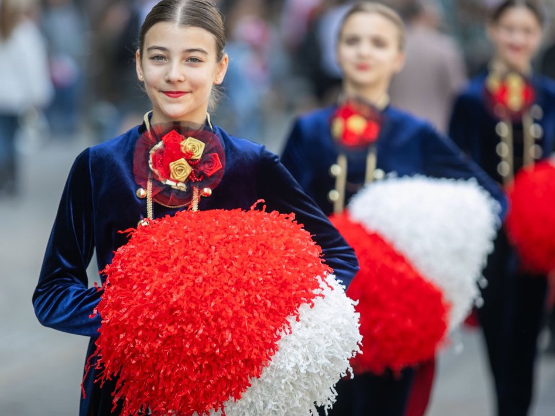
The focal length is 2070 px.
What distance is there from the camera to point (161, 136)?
18.5 feet

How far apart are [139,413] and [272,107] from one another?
3368 centimetres

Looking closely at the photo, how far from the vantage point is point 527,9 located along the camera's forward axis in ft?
35.2

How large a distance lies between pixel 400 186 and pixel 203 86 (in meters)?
2.53

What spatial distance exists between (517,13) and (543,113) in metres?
0.57

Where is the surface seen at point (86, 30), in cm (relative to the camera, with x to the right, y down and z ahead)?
(-328, -306, 3557)

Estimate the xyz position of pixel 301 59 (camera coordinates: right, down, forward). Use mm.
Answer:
(303, -1892, 26377)

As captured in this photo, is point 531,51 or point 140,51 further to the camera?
point 531,51

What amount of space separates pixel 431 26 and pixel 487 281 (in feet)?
31.7

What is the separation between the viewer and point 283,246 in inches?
208

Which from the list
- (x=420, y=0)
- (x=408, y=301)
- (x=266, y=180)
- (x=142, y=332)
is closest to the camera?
(x=142, y=332)

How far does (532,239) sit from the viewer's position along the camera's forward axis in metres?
9.91

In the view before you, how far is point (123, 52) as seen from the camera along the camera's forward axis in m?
18.6

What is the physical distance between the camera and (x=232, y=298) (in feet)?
16.3

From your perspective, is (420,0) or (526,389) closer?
(526,389)

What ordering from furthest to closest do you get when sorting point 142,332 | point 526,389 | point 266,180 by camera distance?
point 526,389
point 266,180
point 142,332

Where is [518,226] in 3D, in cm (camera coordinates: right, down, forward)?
(117, 9, 1003)

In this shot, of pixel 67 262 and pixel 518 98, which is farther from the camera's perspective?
pixel 518 98

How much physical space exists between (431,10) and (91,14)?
54.7ft

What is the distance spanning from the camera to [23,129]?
1242 inches

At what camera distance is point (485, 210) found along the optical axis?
26.3 feet

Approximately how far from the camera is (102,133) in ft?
61.4

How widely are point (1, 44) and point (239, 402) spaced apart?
684 inches
